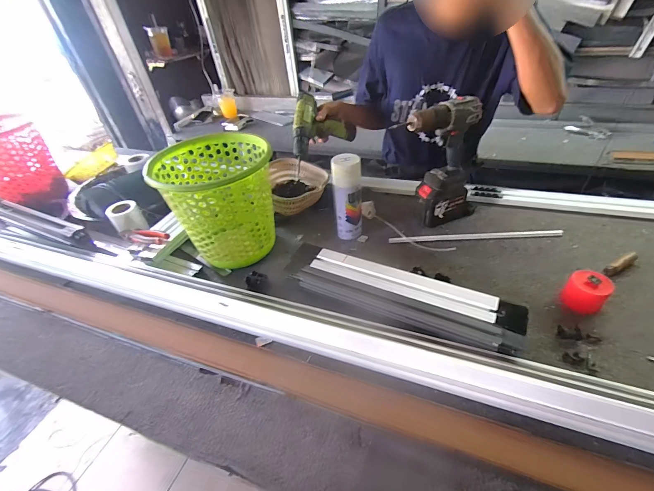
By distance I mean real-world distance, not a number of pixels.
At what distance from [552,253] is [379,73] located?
26.61 inches

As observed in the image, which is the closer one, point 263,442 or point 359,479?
point 359,479

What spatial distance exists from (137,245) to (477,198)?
886 mm

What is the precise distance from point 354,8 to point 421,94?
37.94 inches

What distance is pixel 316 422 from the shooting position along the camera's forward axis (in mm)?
479

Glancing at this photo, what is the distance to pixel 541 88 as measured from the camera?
696mm

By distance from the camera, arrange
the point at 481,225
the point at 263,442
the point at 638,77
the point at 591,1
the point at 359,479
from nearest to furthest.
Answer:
the point at 359,479
the point at 263,442
the point at 481,225
the point at 591,1
the point at 638,77

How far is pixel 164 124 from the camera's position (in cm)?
179.3

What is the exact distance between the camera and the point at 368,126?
1032 mm

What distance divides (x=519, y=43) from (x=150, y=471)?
1886mm

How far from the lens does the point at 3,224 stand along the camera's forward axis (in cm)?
91.4

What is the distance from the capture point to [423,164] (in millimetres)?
942

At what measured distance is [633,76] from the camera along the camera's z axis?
1.272 metres

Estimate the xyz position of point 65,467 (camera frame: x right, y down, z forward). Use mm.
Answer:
(-1048, 890, 1262)

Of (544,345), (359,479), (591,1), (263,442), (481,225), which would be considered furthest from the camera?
(591,1)

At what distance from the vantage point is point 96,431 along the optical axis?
1.361 meters

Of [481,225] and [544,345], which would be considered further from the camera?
[481,225]

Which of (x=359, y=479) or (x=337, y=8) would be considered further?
(x=337, y=8)

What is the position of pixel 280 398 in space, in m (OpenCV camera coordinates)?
(-0.074, 0.248, 0.506)

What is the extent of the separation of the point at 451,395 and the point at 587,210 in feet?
2.122

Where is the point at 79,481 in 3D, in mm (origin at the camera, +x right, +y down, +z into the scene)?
(-965, 923, 1227)

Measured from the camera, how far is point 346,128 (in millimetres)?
922

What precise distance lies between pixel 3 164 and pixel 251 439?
1042 mm
